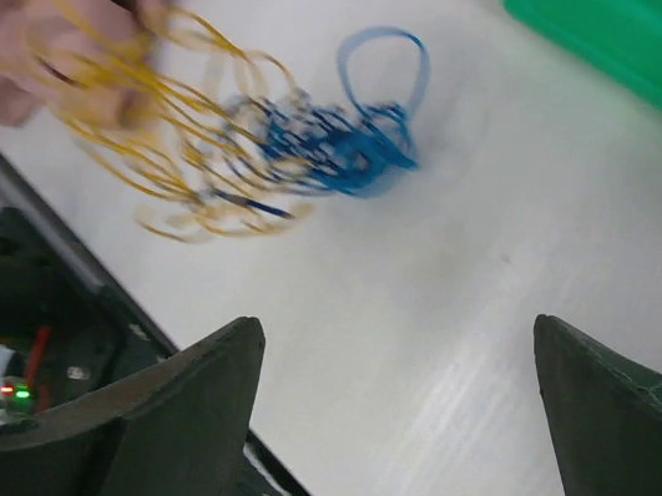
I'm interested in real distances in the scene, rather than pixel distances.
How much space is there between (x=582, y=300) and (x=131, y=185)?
0.325 meters

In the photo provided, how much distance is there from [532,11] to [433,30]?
7.8 cm

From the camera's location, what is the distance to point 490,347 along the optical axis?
23.6cm

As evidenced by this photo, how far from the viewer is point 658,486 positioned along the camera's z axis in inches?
2.78

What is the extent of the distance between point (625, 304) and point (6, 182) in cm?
50.8

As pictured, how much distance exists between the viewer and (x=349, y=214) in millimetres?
296

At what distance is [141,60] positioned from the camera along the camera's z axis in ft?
1.304

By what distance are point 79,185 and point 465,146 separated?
32.4 centimetres

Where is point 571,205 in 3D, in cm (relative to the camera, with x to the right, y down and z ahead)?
(10.6, -1.9, 22.7)

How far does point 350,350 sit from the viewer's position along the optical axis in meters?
0.279

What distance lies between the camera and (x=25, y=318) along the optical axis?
0.389 m

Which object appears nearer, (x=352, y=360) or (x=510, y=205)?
(x=510, y=205)

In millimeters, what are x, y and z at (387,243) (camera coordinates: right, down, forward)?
(30, -2, 279)

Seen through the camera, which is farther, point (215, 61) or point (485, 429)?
point (215, 61)

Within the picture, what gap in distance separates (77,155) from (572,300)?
1.314ft

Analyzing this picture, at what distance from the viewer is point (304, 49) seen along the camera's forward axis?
1.116 feet

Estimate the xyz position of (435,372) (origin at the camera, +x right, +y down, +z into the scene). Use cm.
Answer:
(5.0, 5.9, 24.9)

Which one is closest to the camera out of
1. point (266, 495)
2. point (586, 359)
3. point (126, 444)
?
point (126, 444)

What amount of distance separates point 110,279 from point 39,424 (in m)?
0.339

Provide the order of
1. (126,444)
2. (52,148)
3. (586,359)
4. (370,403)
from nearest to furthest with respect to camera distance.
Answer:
(126,444) < (586,359) < (370,403) < (52,148)

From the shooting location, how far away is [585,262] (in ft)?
0.719

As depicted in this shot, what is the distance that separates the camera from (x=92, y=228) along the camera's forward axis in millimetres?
431

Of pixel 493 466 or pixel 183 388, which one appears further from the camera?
pixel 493 466
